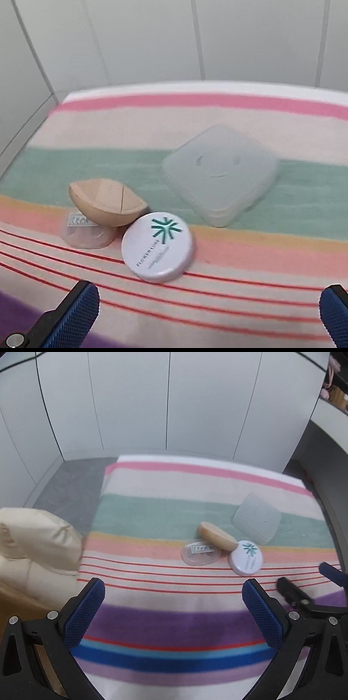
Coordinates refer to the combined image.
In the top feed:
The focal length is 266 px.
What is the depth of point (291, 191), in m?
0.23
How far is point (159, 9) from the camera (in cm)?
78.1
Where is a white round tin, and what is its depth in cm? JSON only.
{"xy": [158, 253], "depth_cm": 19.4}
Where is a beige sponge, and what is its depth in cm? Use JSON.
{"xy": [107, 203], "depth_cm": 20.0}
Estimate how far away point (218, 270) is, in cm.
19.8
